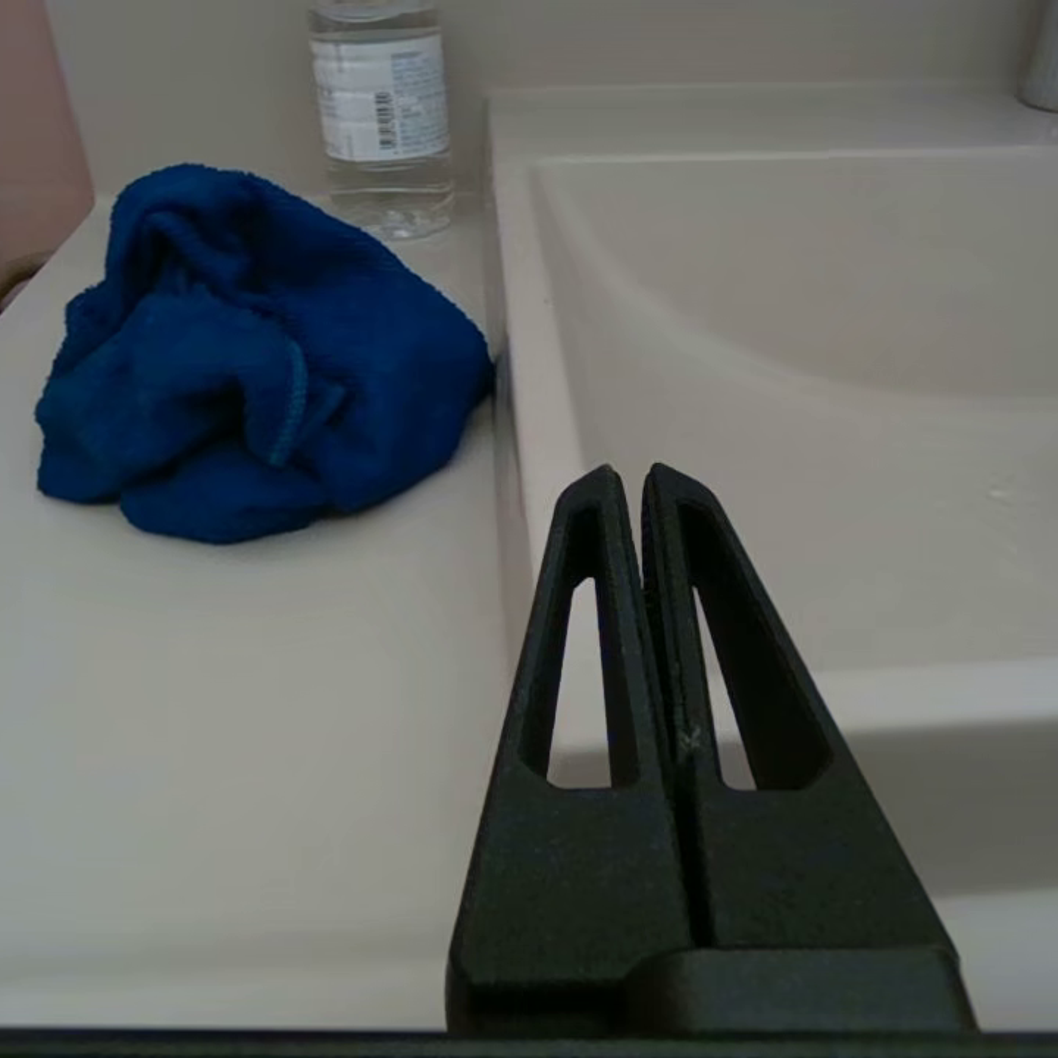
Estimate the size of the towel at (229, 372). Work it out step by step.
Real size ≈ 13.7 cm
Endpoints: (72, 299), (439, 469)
Apparent size = √((439 − 72)² + (469 − 299)²) = 404 px
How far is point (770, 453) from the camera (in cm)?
44.0
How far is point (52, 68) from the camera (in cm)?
52.2
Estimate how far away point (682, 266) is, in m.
0.460
